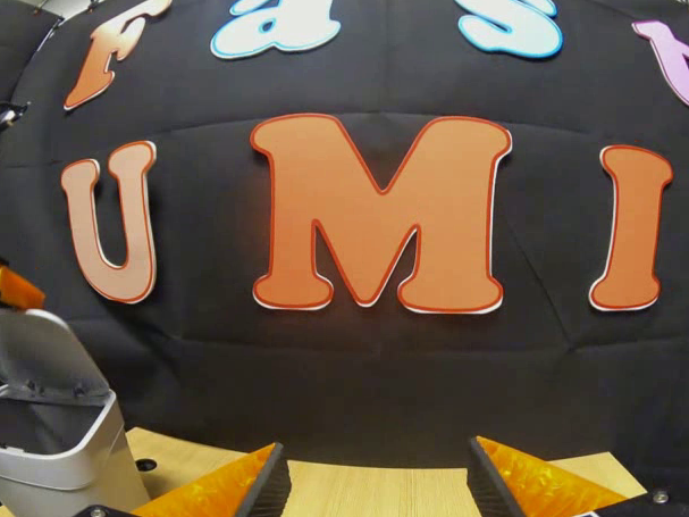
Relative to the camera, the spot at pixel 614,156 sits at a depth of 429 mm.
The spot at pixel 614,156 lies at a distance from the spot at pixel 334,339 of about 557 mm.
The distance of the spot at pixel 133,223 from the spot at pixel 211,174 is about 173 mm.
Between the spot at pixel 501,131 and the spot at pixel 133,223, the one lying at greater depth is the spot at pixel 133,223.
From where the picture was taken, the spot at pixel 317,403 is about 573 mm away.
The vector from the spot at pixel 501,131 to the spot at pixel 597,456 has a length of 756 mm.
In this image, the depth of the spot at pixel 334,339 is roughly 541 mm.
